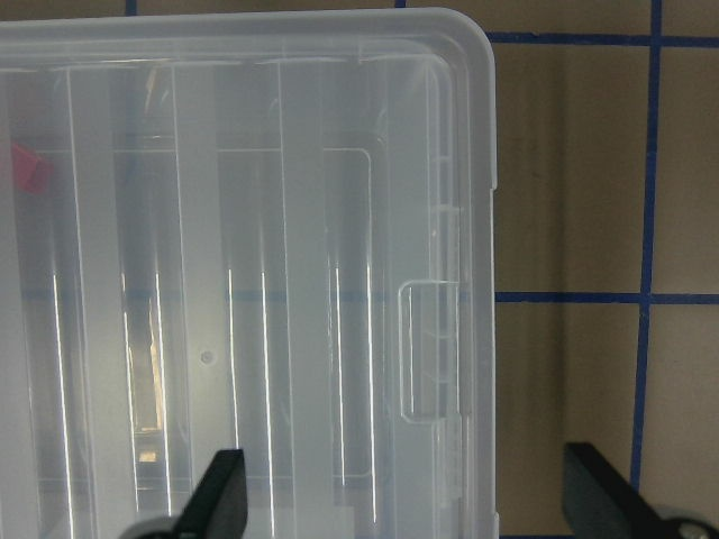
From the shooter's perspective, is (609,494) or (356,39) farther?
(356,39)

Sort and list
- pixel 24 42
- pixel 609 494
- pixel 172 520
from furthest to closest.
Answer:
pixel 172 520 > pixel 24 42 > pixel 609 494

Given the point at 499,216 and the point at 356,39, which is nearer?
the point at 356,39

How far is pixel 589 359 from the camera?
494 millimetres

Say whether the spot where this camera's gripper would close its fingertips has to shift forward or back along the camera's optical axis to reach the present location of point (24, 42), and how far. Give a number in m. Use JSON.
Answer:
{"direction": "forward", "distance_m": 0.135}

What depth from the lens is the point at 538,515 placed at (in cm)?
50.6

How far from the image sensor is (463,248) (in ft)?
1.034

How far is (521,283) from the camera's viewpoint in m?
0.488

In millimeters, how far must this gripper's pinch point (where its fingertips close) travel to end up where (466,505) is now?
198

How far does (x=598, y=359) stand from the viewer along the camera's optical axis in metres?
0.495

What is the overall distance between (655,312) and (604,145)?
164 mm

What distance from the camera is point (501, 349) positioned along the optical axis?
1.616 ft

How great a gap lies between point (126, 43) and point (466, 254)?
0.235 m

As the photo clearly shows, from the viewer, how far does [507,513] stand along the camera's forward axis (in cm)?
50.6

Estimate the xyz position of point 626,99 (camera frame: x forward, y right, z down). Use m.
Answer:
(0.476, 0.242, -0.156)

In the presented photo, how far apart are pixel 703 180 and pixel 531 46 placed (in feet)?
0.665

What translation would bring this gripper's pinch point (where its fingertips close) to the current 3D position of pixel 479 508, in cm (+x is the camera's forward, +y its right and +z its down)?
(16.3, 6.1, 9.0)

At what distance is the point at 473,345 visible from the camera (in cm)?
31.8

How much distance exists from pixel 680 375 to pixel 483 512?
0.291 metres

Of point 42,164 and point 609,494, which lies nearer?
point 609,494

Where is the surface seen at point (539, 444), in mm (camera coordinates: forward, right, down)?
(500, 170, 167)

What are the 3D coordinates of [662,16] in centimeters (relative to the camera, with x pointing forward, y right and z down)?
(47.1, 27.2, -23.0)

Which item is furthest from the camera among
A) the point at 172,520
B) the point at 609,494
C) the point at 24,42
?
the point at 172,520

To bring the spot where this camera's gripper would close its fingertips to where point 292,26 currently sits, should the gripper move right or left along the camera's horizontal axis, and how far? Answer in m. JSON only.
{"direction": "left", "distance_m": 0.051}

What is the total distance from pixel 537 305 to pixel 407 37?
289 mm

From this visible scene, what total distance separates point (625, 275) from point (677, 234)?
0.205 ft

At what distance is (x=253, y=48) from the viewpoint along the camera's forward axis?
0.308 metres
